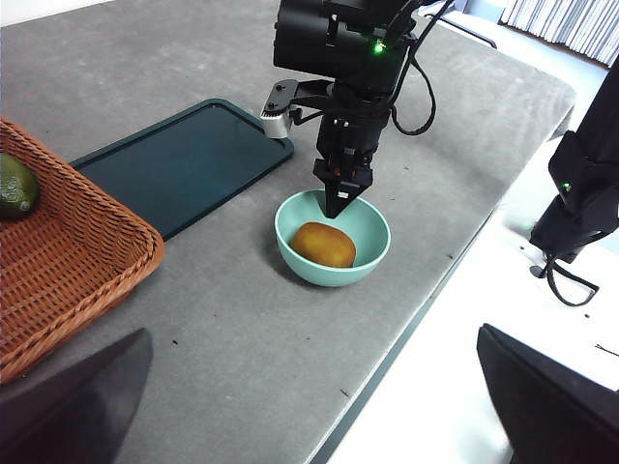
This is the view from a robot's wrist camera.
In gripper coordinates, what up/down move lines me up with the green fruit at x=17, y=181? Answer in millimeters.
Go 31mm down.
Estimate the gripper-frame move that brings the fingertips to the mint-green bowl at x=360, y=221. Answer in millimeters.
Shift 47mm right, 87mm down and 352mm forward.
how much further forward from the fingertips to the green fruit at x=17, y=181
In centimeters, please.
Approx. 30.7cm.
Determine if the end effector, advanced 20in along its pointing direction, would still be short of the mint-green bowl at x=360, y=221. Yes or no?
no
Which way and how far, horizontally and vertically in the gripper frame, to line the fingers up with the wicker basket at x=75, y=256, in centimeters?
The gripper should go 23.5cm left and 10.1cm down.
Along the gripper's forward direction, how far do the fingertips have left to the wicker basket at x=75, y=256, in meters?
Still 0.288m.
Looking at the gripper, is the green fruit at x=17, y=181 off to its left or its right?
Left, I think.
